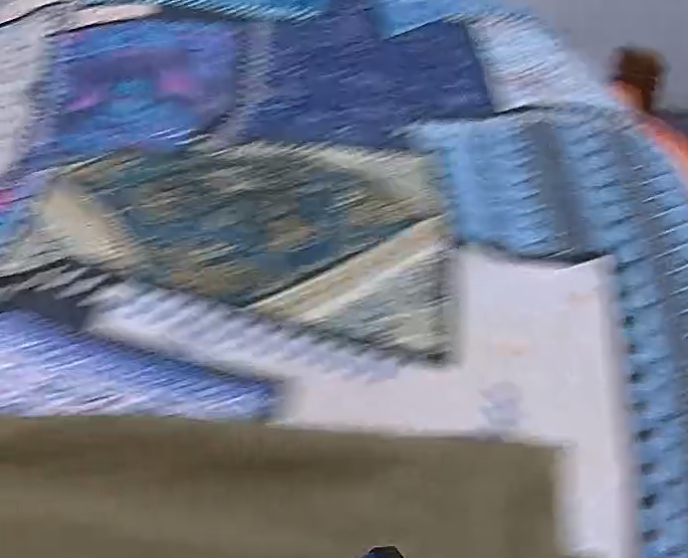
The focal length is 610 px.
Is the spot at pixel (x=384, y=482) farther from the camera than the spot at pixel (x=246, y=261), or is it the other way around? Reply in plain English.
That would be the spot at pixel (x=246, y=261).
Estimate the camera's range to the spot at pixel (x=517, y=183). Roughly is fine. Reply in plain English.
That's 381 millimeters.
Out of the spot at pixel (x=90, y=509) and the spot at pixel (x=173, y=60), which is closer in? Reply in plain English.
The spot at pixel (x=90, y=509) sits closer.
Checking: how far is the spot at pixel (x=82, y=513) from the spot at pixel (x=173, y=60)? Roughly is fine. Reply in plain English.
About 451 millimeters, straight-line.
